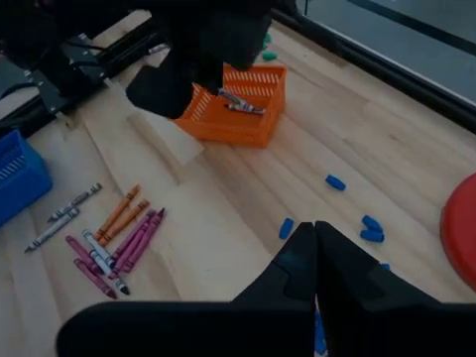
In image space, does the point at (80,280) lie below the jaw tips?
Yes.
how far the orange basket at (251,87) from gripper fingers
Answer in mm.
413 millimetres.
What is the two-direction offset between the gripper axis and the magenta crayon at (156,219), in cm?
Left by 17.6 centimetres; down by 14.3 centimetres.
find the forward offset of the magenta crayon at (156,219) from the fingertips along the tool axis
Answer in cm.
28.5 centimetres.
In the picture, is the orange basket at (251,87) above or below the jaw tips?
Above.
